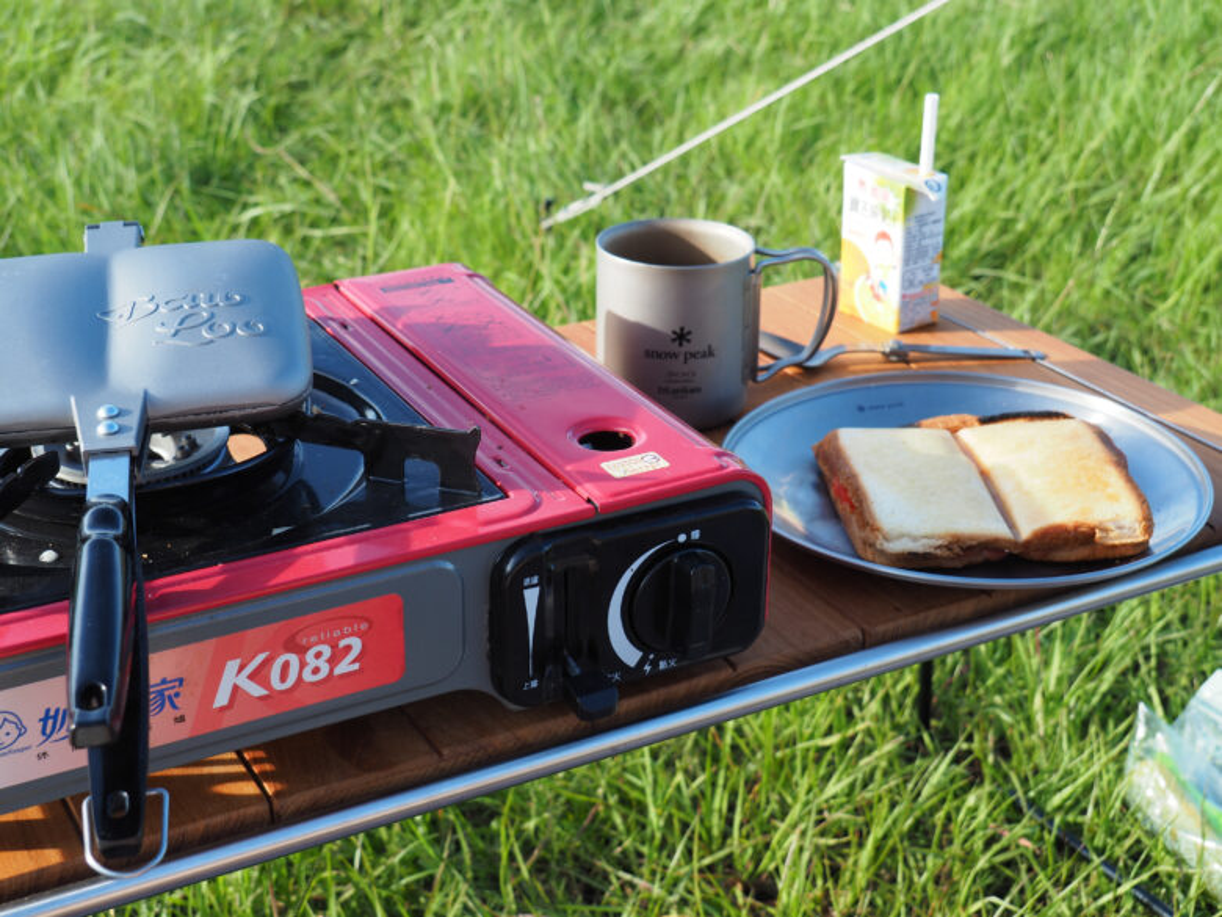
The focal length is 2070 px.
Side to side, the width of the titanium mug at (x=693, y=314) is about 9.8 cm.
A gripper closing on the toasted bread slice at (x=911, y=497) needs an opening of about 7.0 cm.
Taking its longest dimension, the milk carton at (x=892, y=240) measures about 10.3 cm.
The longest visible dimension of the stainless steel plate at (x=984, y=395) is 24.7 cm.
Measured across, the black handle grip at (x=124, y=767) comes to 2.0 cm.
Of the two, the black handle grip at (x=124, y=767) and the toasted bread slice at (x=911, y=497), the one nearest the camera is the black handle grip.
